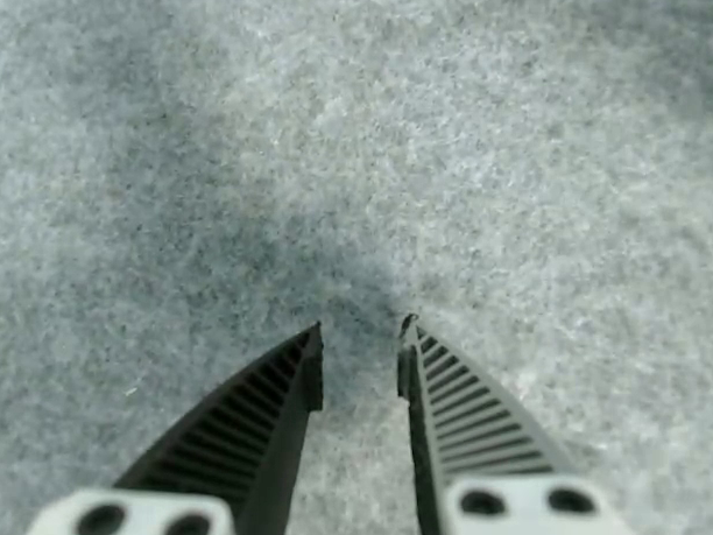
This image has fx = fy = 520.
> Tell me the distance between the camera and the surface at (64, 1). [cm] Format: JSON
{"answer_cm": 15.3}
> Tell me how far into the scene the surface at (83, 399) sits, measured from the camera. [cm] Format: JSON
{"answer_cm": 14.5}
> Between the surface at (244, 275) and the surface at (64, 1), how far is it? [cm] Format: JSON
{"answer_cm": 9.8}
> How far does the camera sit from the surface at (564, 301)? [cm] Format: JSON
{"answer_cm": 12.8}
> Please tell me the depth of the surface at (244, 275) as seen from the camera. [cm] Format: JSON
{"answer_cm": 14.1}
> How far off is the surface at (218, 113) from whoever took this picture? [cm] Format: JSON
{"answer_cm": 14.4}
